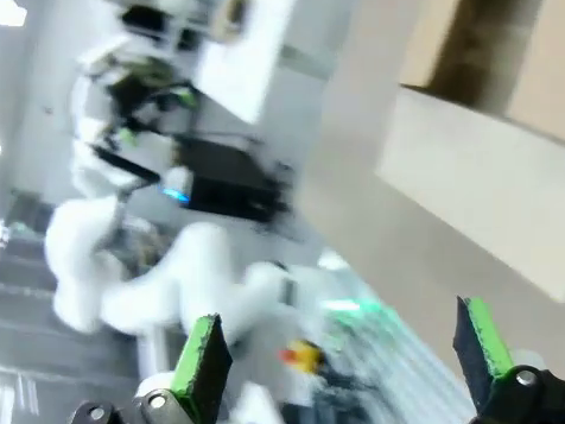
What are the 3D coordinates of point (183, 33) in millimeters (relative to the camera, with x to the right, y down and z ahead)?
(-1227, -2138, 4844)

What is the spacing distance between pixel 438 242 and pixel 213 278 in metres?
0.439

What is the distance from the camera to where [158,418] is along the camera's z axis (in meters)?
0.092

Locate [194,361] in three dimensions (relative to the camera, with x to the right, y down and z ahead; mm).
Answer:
(-26, 43, 119)

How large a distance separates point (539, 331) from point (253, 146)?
3243 millimetres

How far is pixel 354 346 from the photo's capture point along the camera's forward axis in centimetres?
92.3

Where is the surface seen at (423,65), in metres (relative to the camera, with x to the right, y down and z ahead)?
(0.175, -0.186, 0.505)

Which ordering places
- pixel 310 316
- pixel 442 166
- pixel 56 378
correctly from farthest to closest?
pixel 56 378
pixel 310 316
pixel 442 166

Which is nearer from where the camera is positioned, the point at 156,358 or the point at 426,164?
the point at 426,164

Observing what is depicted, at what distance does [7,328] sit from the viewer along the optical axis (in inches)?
131.42

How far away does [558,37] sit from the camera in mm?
309

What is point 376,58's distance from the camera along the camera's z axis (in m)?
0.800

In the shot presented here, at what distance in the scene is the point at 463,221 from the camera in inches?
17.11

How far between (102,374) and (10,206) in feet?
9.222

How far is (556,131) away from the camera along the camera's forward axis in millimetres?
316

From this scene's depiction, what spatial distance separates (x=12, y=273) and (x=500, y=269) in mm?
4697

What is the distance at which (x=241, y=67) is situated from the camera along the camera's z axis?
5.697ft

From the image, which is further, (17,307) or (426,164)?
(17,307)

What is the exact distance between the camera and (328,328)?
943mm

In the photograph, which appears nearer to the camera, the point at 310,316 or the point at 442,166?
the point at 442,166

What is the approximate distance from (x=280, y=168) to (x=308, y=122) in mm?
412

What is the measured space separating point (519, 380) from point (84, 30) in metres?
5.439

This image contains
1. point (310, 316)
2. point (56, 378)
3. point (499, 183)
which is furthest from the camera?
point (56, 378)
